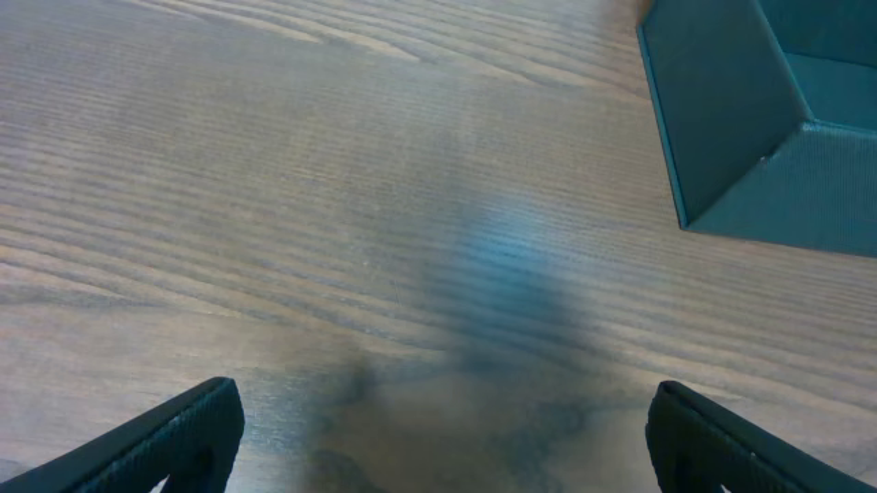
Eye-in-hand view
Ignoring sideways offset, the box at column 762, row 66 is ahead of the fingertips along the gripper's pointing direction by 14 centimeters.
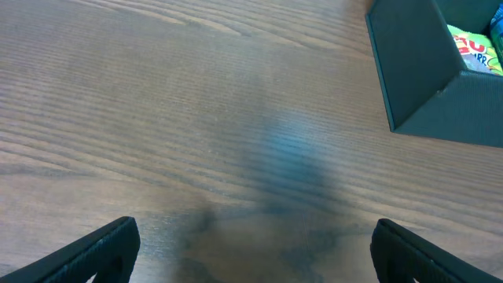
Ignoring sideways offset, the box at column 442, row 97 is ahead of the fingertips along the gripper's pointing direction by 12 centimeters.
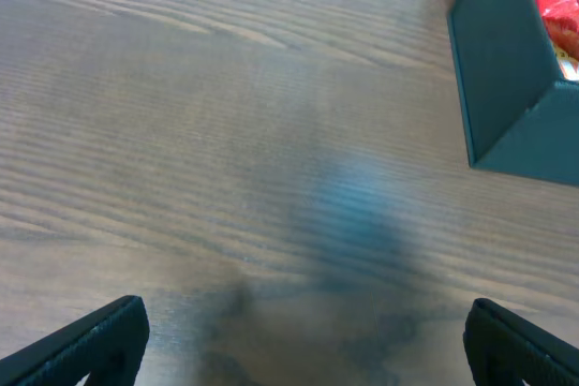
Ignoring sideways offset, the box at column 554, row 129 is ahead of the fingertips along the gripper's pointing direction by 12 centimeters.
